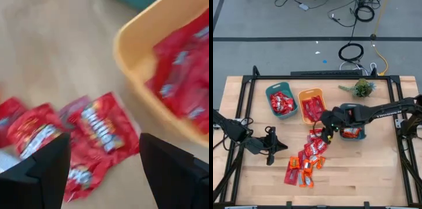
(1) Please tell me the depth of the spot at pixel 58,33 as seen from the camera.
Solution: Close to 11.3 inches.
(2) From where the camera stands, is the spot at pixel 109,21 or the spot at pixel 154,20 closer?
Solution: The spot at pixel 154,20 is nearer.
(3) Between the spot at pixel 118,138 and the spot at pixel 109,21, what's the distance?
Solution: About 6.8 inches.
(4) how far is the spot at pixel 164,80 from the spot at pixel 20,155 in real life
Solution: Best guess: 7.8 inches.
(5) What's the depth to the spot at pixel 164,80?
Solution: I'd estimate 9.2 inches.
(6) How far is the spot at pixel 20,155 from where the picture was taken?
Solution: Depth: 8.9 inches.
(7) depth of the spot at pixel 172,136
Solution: It's 9.1 inches away.
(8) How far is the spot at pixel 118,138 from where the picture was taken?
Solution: The spot at pixel 118,138 sits about 8.8 inches away.
